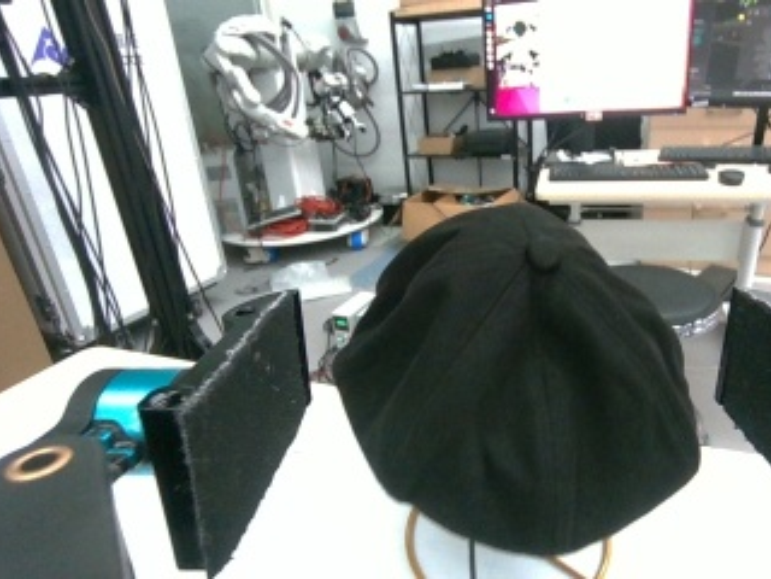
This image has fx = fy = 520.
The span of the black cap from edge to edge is 17.4 centimeters.
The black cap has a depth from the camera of 25.9 centimeters.
